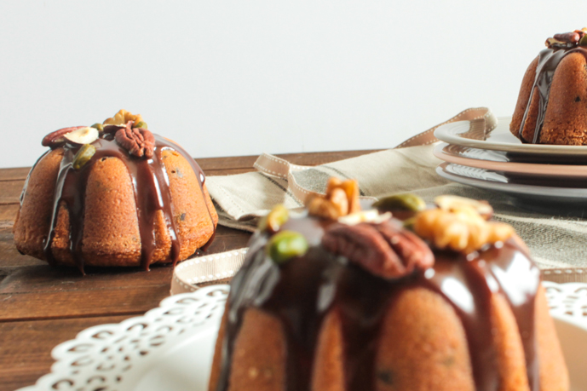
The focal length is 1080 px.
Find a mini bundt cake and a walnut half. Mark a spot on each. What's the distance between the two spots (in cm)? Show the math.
Mini bundt cake: at (113, 198), depth ≈ 45.6 cm
Walnut half: at (460, 227), depth ≈ 29.3 cm
Offset in the image plane ≈ 13.2 cm
Depth offset = 45.6 − 29.3 = 16.3 cm
Distance = √(offset in the image plane² + depth offset²) = √(13.2² + 16.3²) = 21.0 cm
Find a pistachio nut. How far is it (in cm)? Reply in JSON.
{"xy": [400, 203], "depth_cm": 31.9}
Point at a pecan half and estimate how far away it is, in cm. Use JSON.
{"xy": [380, 249], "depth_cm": 28.3}
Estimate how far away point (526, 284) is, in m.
0.306
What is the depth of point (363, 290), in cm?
28.8
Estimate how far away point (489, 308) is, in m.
0.294
